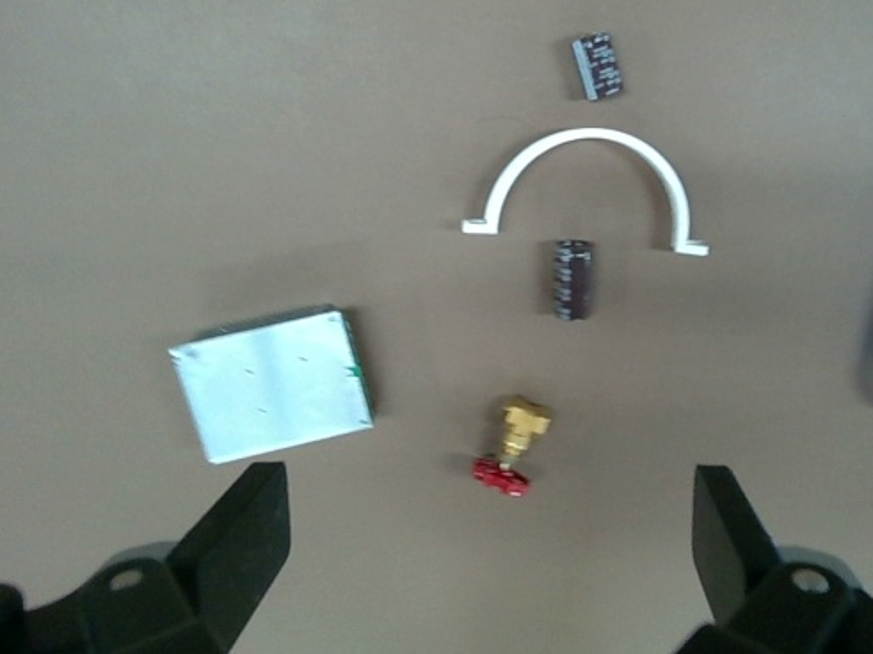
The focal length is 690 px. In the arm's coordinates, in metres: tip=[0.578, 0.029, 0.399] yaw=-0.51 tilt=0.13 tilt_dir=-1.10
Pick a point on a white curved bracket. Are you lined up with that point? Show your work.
White curved bracket: at (486, 224)
Going straight down, the gripper lands at: (468, 241)
Error right in the image ≈ 0.014 m
Error up in the image ≈ 0.016 m
Image right, in the arm's axes = (cos(yaw), sin(yaw)) = (cos(-0.51), sin(-0.51)) = (0.873, -0.488)
Image up, in the arm's axes = (-sin(yaw), cos(yaw)) = (0.488, 0.873)
Move = error right × image right + error up × image up = 0.014 × (0.873, -0.488) + 0.016 × (0.488, 0.873) = (0.020, 0.007) m
Goal = tip + move = (0.578, 0.029) + (0.020, 0.007) = (0.598, 0.036) m
Length of the move = √(0.020² + 0.007²) = 0.021 m
Lined up (within 0.02 m)? 0.021 ≥ 0.02, so no
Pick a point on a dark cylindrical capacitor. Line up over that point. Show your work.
Dark cylindrical capacitor: at (573, 253)
Going straight down, the gripper lands at: (468, 241)
Error right in the image ≈ 0.083 m
Error up in the image ≈ -0.009 m
Image right, in the arm's axes = (cos(yaw), sin(yaw)) = (cos(-0.51), sin(-0.51)) = (0.873, -0.488)
Image up, in the arm's axes = (-sin(yaw), cos(yaw)) = (0.488, 0.873)
Move = error right × image right + error up × image up = 0.083 × (0.873, -0.488) + (-0.009) × (0.488, 0.873) = (0.068, -0.048) m
Goal = tip + move = (0.578, 0.029) + (0.068, -0.048) = (0.646, -0.019) m
Length of the move = √(0.068² + (-0.048)²) = 0.083 m
Lined up already (within 0.02 m)? 0.083 ≥ 0.02, so no
